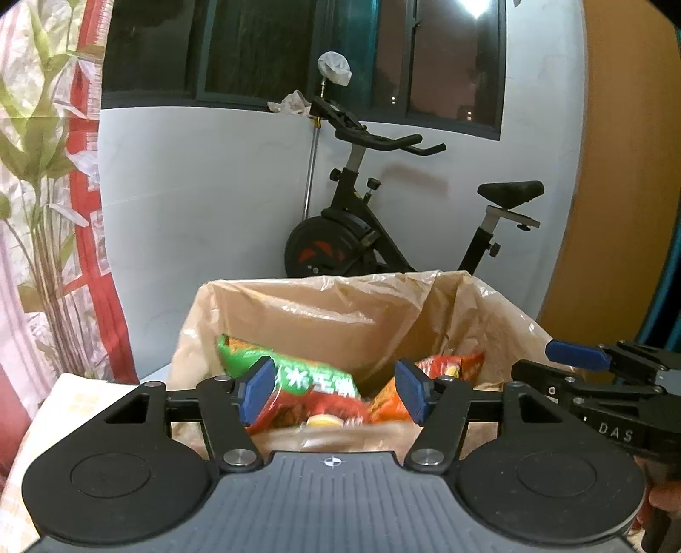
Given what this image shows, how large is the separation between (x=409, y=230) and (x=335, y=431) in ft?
4.494

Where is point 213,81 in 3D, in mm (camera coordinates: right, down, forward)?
(-492, -863, 1055)

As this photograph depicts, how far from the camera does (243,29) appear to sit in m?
1.058

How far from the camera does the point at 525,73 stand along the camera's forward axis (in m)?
0.889

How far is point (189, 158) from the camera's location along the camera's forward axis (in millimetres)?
989

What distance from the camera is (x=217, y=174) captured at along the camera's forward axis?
3.675 ft

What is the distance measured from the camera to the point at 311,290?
1.040 feet

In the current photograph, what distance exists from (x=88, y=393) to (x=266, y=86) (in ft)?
4.823

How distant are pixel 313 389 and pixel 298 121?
4.910ft

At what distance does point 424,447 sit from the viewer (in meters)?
0.063

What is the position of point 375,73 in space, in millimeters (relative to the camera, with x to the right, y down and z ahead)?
(236, -1153, 1412)

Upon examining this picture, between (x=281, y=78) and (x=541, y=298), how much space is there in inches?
63.11

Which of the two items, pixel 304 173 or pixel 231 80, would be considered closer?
pixel 231 80

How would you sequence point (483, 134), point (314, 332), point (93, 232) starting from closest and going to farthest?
point (314, 332), point (93, 232), point (483, 134)

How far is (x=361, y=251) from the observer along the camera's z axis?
4.127 ft

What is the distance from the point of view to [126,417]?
73mm

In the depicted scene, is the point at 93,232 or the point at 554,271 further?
the point at 554,271

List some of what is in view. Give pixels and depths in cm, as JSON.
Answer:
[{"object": "exercise bike", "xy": [383, 238], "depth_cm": 123.3}, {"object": "lined box", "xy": [341, 306], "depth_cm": 32.7}, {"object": "green packet", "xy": [315, 379], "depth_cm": 20.9}]
